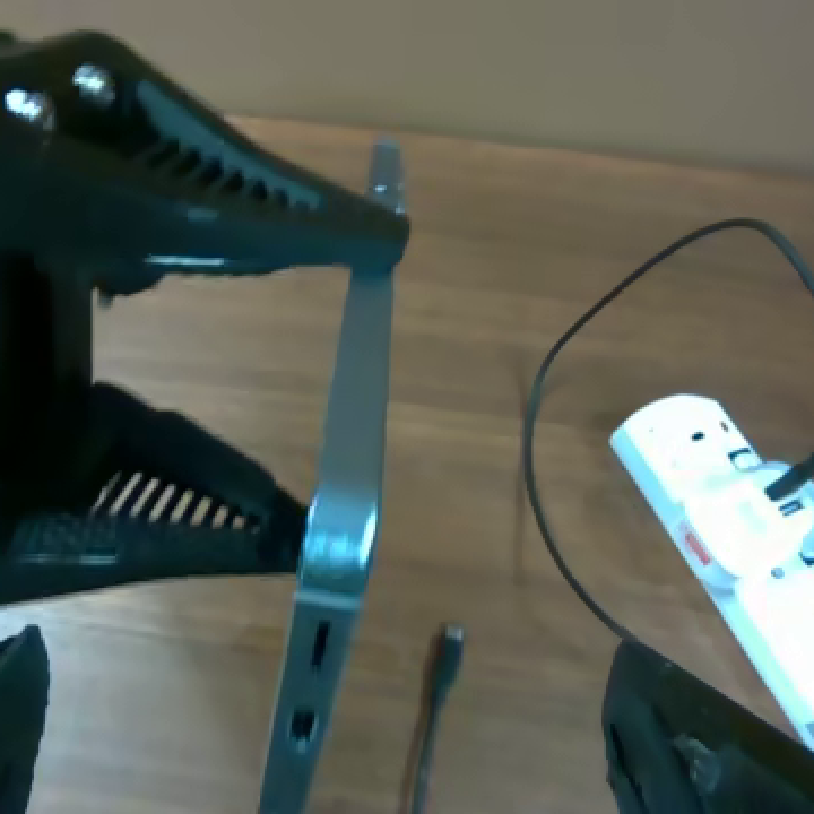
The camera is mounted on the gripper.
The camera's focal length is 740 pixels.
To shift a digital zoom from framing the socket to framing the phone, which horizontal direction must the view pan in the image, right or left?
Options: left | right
left
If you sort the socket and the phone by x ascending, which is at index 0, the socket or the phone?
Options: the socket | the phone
the phone
